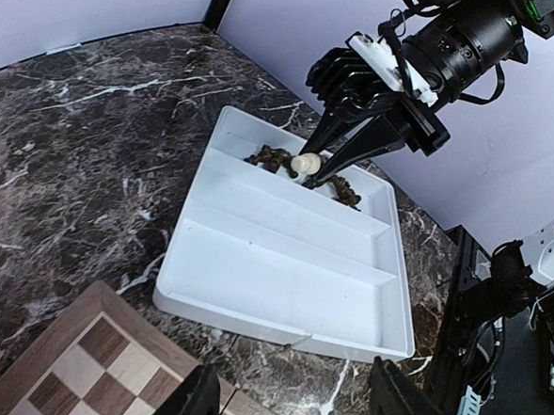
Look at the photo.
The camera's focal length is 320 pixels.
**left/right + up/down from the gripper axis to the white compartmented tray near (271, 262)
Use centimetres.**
2.1 centimeters to the left and 10.7 centimeters down

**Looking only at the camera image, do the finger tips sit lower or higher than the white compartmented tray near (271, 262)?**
lower

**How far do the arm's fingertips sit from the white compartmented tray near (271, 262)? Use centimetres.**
25.4 centimeters

